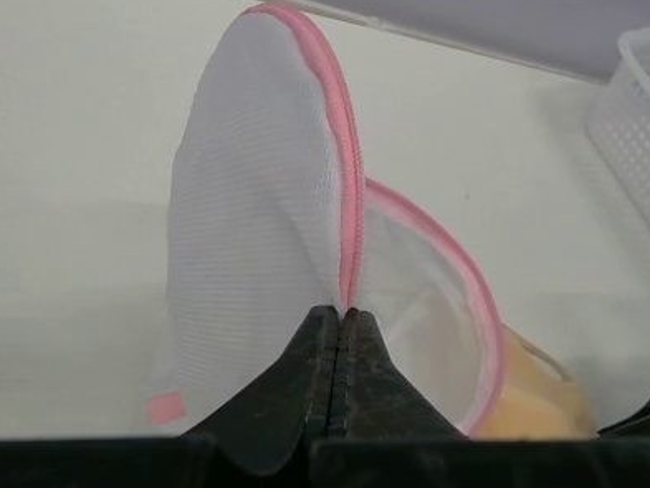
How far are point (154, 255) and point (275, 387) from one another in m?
0.34

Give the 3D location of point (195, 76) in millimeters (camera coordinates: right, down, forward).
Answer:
(-100, -130, 512)

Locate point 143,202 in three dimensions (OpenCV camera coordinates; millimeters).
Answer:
(-120, -27, 437)

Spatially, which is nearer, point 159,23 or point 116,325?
point 116,325

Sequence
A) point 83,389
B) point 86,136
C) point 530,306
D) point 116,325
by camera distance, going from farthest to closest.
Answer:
point 530,306 > point 86,136 > point 116,325 > point 83,389

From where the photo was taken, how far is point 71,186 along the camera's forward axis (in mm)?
424

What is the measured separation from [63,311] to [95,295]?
20 mm

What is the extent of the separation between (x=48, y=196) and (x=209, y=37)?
0.666 feet

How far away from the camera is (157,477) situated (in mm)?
34

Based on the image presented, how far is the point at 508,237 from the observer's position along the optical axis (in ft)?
1.82

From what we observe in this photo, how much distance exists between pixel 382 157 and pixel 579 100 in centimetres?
30.2

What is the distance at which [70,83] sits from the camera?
46.4 centimetres

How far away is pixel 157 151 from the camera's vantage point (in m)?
0.46

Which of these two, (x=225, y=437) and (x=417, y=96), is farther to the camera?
(x=417, y=96)

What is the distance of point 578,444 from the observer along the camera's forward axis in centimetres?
3.3

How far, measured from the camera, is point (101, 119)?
45.8 centimetres

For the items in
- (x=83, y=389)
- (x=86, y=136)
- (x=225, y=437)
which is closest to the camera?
(x=225, y=437)

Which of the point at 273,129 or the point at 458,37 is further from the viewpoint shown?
the point at 458,37

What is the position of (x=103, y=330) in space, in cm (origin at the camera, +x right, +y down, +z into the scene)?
(-12.8, 5.0, 38.3)

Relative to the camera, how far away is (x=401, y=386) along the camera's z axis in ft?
0.31

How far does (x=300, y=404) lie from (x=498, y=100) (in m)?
0.61

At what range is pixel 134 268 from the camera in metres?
0.41

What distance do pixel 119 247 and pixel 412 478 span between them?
0.40 meters
